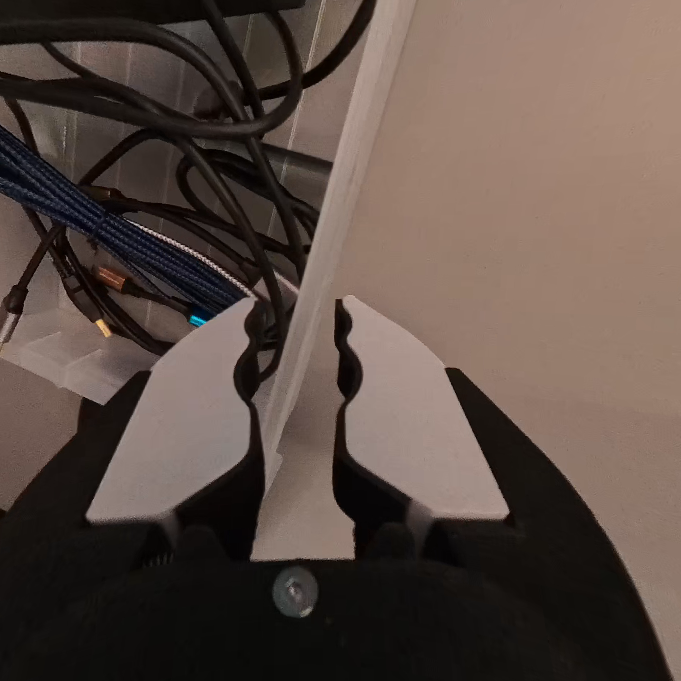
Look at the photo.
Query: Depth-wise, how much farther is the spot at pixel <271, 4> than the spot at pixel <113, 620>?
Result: About 96 millimetres.
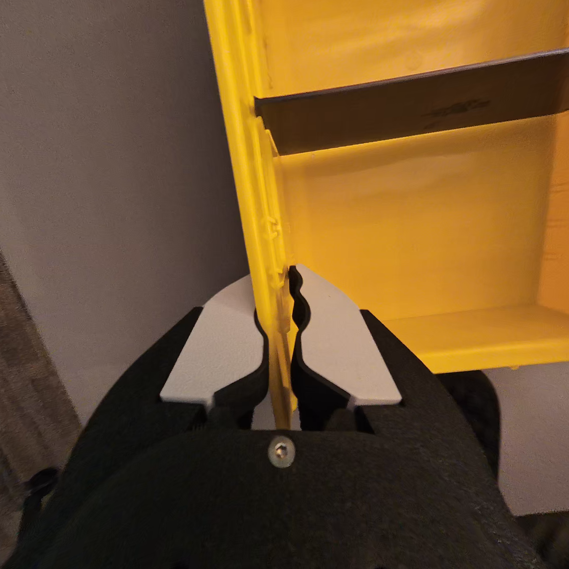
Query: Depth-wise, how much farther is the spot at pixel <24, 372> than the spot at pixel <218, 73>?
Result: About 1032 millimetres.
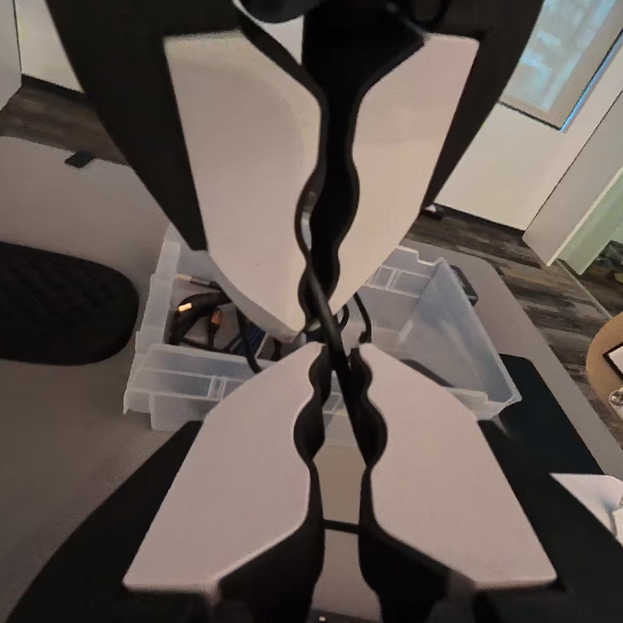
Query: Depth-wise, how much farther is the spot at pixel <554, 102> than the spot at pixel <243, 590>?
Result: About 2934 millimetres.
